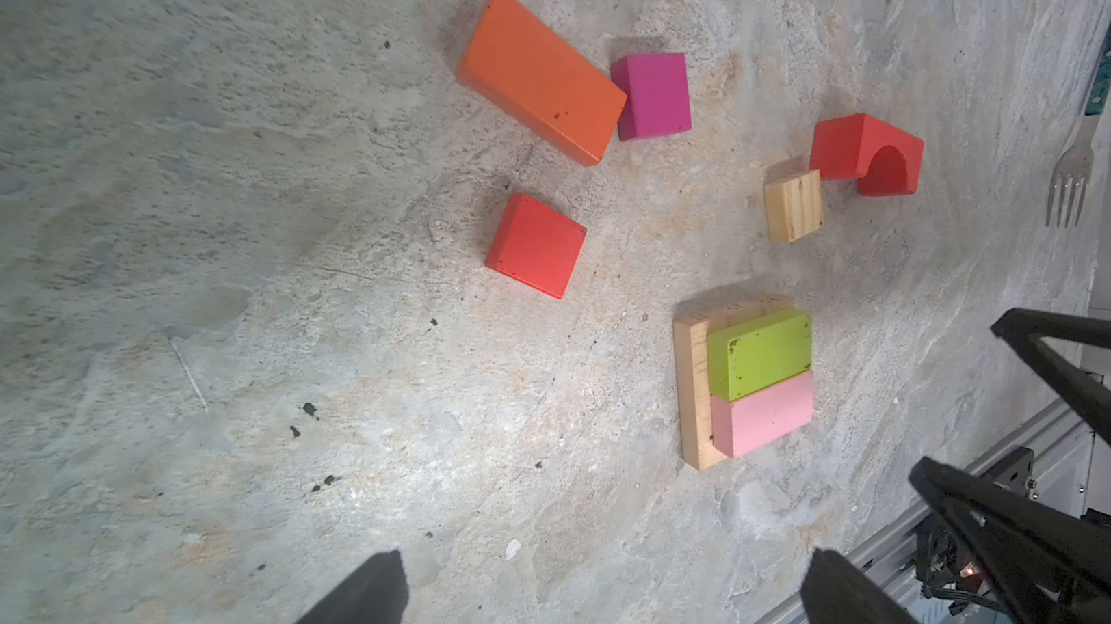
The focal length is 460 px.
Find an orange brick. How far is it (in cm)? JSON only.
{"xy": [530, 73], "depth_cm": 16.8}
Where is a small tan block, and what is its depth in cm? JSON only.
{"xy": [795, 207], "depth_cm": 24.7}
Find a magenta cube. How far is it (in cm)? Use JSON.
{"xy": [649, 76], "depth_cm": 19.2}
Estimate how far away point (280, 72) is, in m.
0.14
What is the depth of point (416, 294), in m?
0.17
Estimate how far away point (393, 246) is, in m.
0.17
